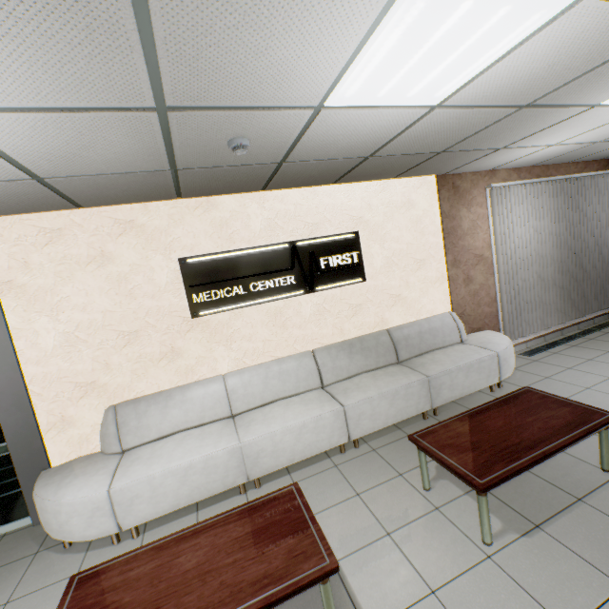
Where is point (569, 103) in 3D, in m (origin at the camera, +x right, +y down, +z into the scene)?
(2.45, -1.86, 2.81)

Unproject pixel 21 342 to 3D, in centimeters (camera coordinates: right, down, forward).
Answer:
(-300, 40, 322)

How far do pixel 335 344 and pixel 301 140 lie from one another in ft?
8.69

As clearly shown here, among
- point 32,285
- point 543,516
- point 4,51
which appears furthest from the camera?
point 32,285

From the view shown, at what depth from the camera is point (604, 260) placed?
245 inches

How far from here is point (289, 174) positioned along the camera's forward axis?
3.43m

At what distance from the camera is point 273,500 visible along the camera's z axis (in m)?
2.35

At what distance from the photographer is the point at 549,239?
5.64m

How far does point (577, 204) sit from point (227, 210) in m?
6.50

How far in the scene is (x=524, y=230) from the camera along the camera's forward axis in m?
5.45

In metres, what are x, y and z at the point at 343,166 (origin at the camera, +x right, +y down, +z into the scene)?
(0.44, -1.58, 3.51)

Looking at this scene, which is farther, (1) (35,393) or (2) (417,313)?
(2) (417,313)

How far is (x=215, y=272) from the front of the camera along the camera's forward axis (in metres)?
3.78

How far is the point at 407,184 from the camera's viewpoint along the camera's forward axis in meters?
4.70

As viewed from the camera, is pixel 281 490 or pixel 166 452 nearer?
pixel 281 490

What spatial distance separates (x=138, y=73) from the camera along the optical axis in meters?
1.45

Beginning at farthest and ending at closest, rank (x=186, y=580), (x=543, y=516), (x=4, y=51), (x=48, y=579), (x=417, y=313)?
(x=417, y=313), (x=48, y=579), (x=543, y=516), (x=186, y=580), (x=4, y=51)

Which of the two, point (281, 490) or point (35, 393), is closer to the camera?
point (281, 490)

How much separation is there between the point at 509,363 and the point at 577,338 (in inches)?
100

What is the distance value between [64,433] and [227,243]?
2.84m

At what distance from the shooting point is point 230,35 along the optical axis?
1.32 m

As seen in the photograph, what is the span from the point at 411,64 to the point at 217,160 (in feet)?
5.40

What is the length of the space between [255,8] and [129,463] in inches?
145
